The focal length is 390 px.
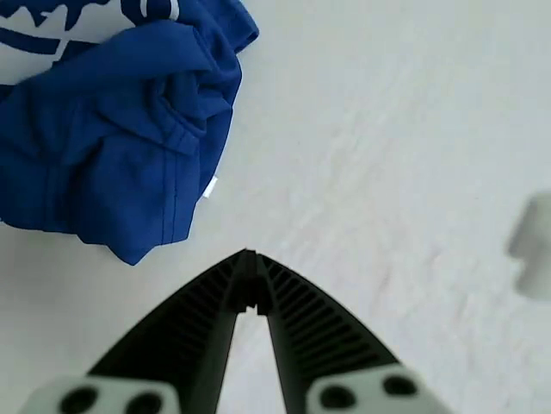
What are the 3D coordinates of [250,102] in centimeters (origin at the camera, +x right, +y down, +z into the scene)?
(-1.4, -6.2, 22.9)

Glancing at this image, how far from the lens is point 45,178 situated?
208mm

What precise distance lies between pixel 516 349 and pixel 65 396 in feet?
0.878

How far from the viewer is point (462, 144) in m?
0.236

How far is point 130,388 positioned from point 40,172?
171 millimetres

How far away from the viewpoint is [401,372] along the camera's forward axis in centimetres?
7.9

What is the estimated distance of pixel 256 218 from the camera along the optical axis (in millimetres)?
235

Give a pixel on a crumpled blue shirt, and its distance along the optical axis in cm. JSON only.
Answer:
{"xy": [112, 130], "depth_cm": 19.6}

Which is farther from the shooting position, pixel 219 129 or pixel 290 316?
pixel 219 129

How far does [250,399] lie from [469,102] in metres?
0.226

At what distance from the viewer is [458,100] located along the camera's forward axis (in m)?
0.233

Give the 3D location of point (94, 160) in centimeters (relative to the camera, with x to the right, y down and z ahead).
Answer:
(-9.3, -2.4, 20.0)

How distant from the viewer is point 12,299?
234 mm

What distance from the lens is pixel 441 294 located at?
9.59 inches

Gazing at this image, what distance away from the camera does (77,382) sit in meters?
0.075

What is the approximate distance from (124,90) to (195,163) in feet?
0.167

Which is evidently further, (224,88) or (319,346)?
(224,88)

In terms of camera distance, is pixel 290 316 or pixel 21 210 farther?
pixel 21 210
